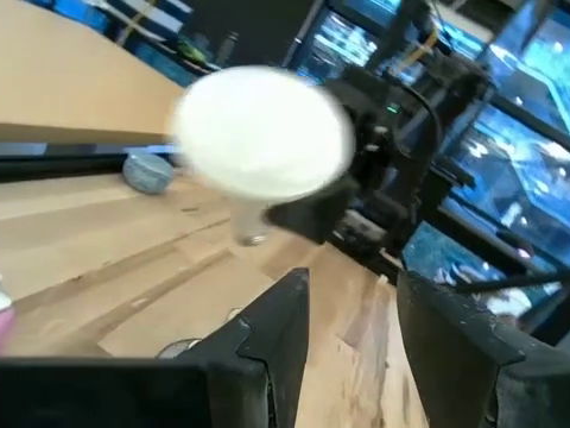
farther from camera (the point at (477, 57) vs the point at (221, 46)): the point at (221, 46)
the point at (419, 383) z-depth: 84 mm
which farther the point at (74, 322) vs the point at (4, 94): the point at (4, 94)
